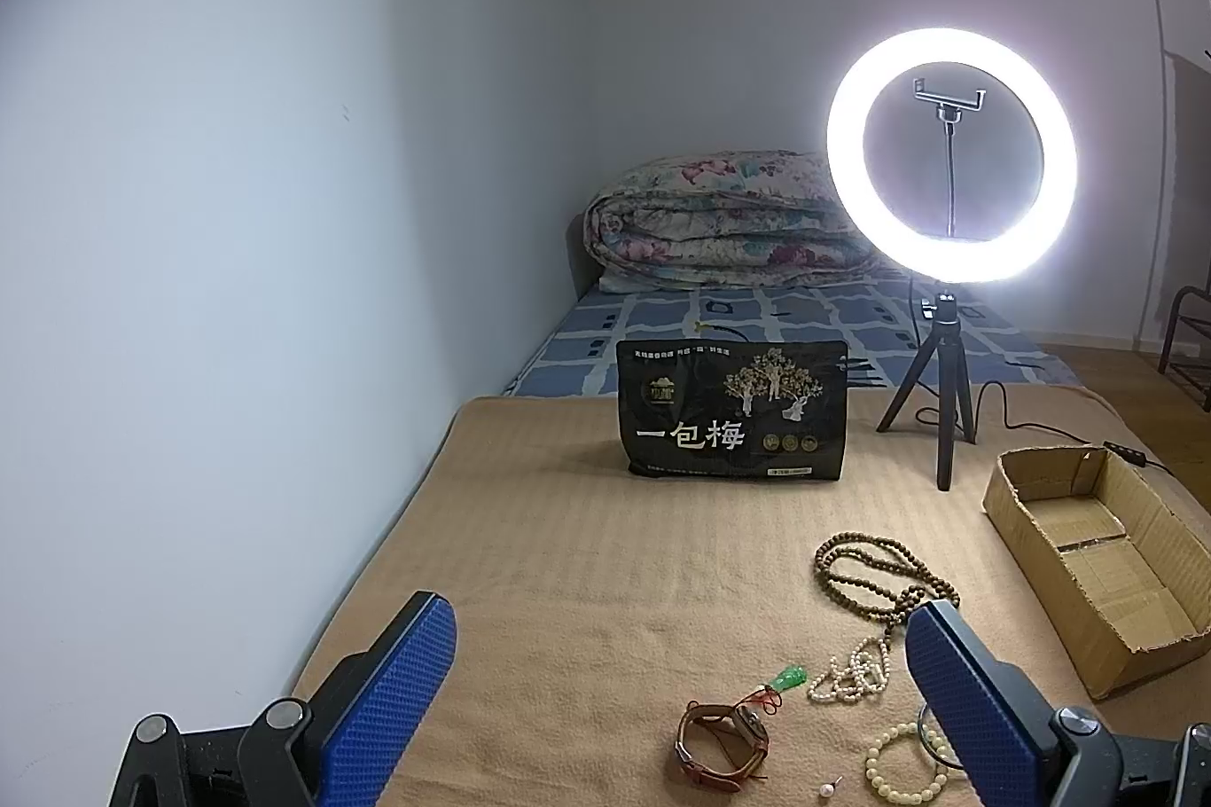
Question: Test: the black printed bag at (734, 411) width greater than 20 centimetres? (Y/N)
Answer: N

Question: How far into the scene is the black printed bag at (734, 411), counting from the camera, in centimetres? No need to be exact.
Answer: 56

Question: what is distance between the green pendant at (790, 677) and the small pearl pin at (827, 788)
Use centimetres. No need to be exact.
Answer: 9

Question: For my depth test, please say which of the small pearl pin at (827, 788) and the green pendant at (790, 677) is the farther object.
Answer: green pendant

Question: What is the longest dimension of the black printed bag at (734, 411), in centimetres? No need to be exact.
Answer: 24

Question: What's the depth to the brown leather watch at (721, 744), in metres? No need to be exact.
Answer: 0.32

